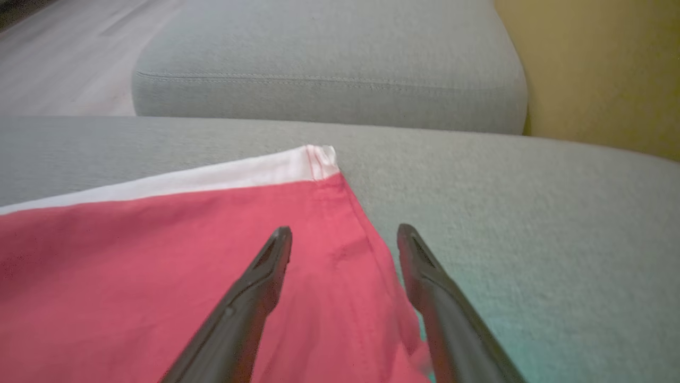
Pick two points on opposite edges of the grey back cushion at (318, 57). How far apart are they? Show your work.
Actual size ≈ 50.9 cm
Edge pixels: (145, 49), (521, 68)
Size in pixels = √((521 − 145)² + (68 − 49)²) = 376 px
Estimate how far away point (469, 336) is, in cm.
6.2
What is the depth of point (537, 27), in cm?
34.8
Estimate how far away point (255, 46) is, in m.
0.331
